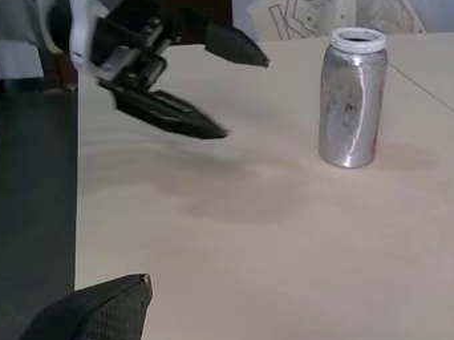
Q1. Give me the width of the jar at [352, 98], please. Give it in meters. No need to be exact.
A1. Something like 0.05 m.

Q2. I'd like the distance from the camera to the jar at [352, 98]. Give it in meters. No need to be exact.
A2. Its depth is about 0.41 m.

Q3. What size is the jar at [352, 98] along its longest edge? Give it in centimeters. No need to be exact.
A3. I make the jar at [352, 98] about 11 cm.

